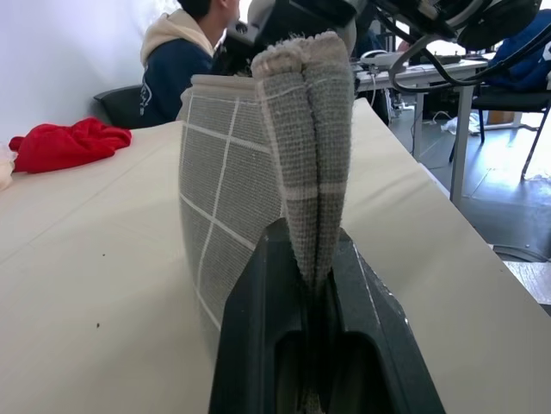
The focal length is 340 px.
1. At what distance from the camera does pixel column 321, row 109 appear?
around 6.4 centimetres
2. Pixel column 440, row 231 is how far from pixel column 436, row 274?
around 5.7 centimetres
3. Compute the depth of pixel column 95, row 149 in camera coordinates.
around 61.1 centimetres
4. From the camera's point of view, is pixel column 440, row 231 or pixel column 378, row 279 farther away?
pixel column 440, row 231
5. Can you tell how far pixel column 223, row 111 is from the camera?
around 15.0 centimetres
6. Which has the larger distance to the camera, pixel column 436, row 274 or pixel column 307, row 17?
pixel column 436, row 274
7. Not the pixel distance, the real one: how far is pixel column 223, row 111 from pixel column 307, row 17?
around 8.5 centimetres
